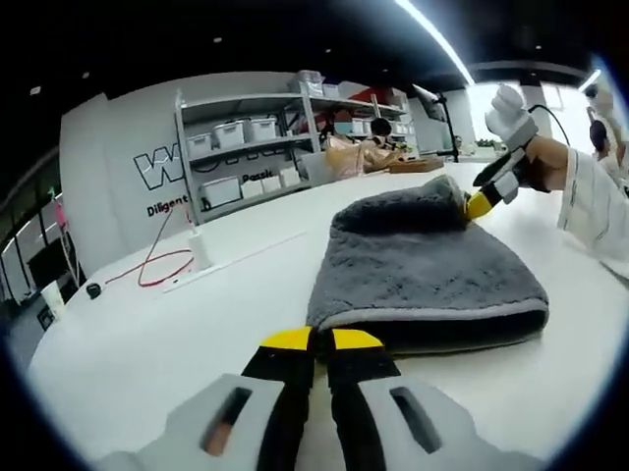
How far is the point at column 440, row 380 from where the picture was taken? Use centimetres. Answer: Roughly 8.7 centimetres.
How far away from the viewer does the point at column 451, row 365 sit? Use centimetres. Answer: Roughly 9.5 centimetres.
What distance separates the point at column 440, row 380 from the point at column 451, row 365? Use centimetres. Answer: Roughly 1.5 centimetres.
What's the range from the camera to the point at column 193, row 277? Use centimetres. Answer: Roughly 28.3 centimetres.
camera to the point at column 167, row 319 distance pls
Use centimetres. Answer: Roughly 17.3 centimetres.
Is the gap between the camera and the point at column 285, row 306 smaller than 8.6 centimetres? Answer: No.
